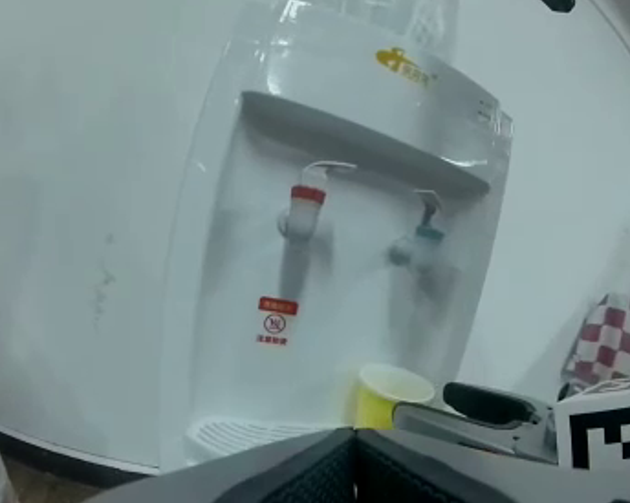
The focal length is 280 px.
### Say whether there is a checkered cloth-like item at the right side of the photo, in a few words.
Yes, there is.

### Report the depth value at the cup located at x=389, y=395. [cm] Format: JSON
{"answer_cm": 20.9}

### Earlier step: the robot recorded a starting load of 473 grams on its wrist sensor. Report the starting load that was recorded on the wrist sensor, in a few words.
473 grams

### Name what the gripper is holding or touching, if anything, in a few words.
A yellow and white cup.

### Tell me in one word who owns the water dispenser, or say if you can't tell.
Unknown

